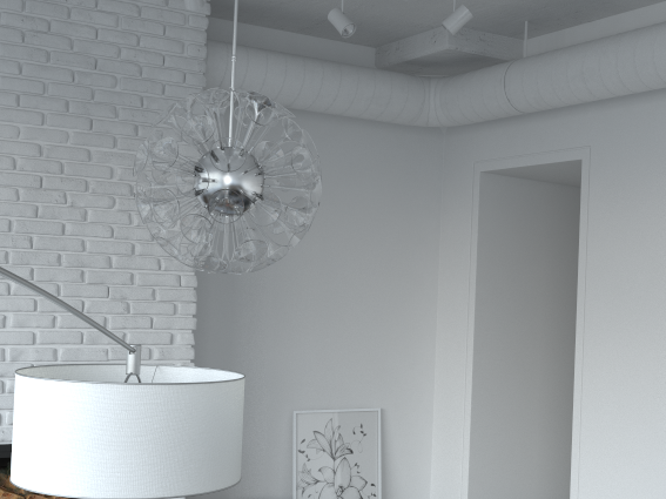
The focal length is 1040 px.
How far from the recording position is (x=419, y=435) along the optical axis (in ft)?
22.8

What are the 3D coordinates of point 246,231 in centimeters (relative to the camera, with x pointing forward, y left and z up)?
(299, 25, 5)

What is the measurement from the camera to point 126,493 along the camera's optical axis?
71.4 inches

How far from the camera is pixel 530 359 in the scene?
6.91 metres

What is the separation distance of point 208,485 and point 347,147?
4927mm

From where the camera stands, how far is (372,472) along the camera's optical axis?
21.9ft

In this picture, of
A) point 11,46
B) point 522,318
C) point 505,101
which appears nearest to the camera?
point 11,46

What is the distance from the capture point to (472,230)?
22.1 ft

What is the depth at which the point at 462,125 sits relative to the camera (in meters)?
6.44

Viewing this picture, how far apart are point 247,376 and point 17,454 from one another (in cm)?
443

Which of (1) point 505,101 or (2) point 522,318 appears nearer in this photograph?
(1) point 505,101

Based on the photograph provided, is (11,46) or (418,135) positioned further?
(418,135)

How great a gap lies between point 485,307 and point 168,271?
2.25 m

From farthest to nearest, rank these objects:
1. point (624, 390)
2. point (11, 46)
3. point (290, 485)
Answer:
point (290, 485)
point (624, 390)
point (11, 46)

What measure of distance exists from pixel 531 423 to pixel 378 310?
1290 mm

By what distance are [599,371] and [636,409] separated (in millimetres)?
329

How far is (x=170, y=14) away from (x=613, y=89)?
7.57 feet

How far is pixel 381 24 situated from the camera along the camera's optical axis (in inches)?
244

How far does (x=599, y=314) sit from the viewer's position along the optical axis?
5696 mm

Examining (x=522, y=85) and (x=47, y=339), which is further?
(x=522, y=85)

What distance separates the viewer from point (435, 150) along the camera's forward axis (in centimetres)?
703

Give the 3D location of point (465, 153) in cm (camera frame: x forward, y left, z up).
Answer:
(685, -88, 63)

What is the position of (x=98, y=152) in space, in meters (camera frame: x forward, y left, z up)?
(5.28, 1.17, 0.49)
